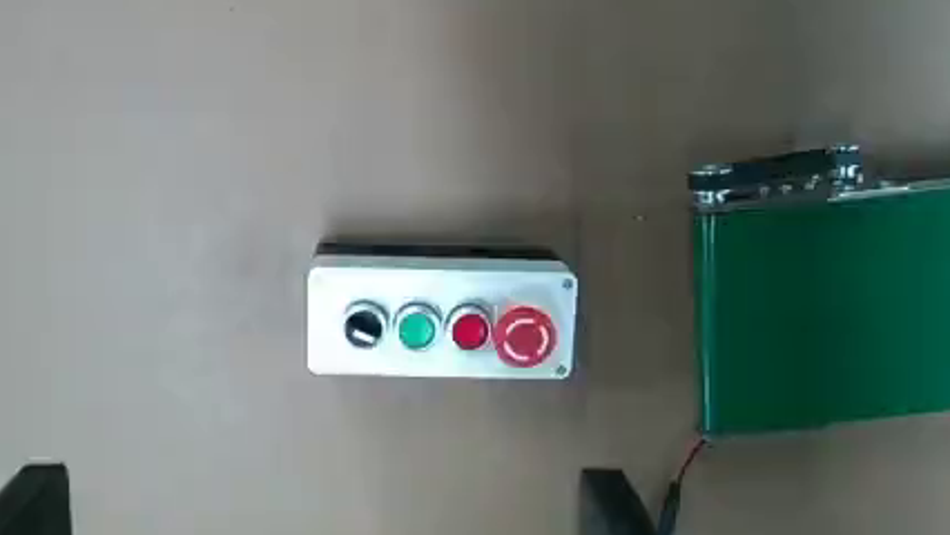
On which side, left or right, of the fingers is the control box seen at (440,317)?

Right

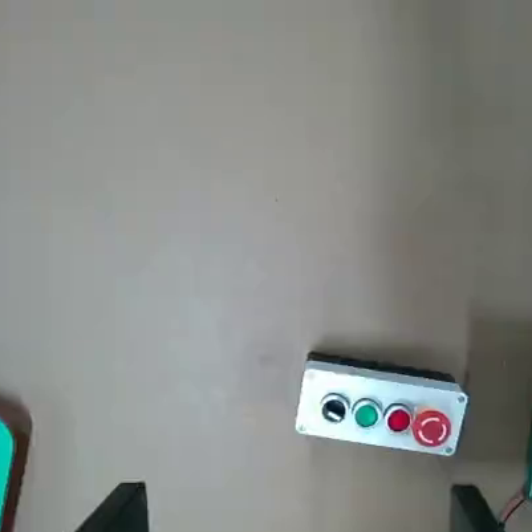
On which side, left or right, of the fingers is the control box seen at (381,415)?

Right

